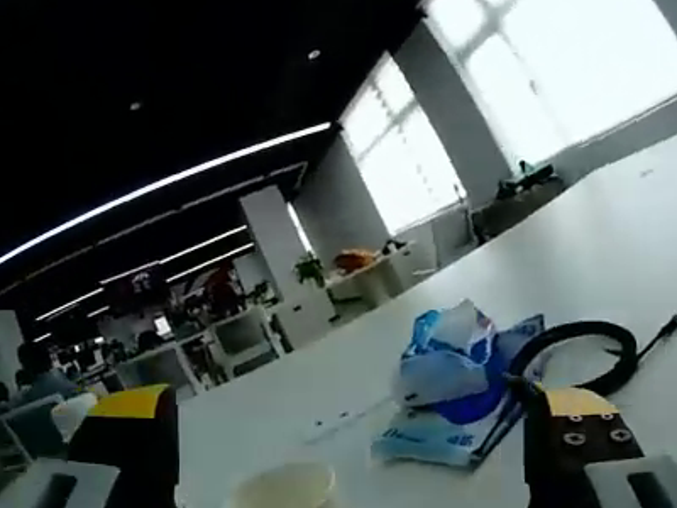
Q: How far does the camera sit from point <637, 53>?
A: 1.284 m from the camera.
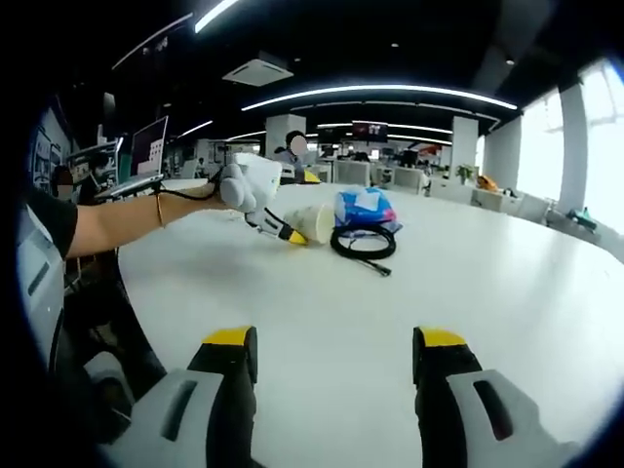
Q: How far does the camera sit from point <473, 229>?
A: 0.526 m from the camera.
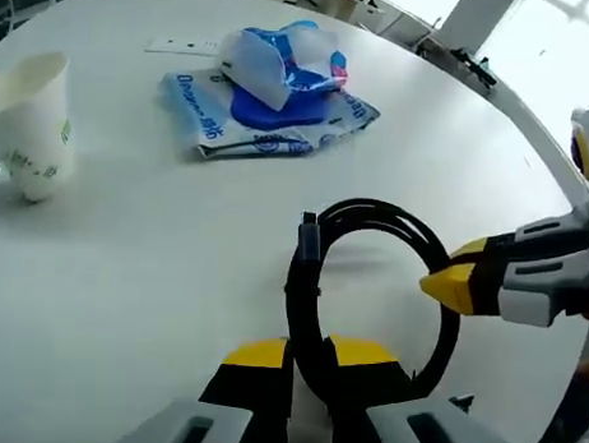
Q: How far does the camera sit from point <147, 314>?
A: 0.118 m from the camera.
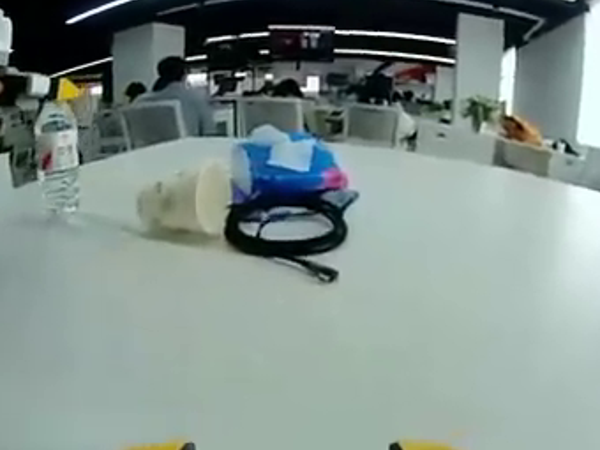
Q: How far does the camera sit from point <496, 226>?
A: 0.452 m from the camera.
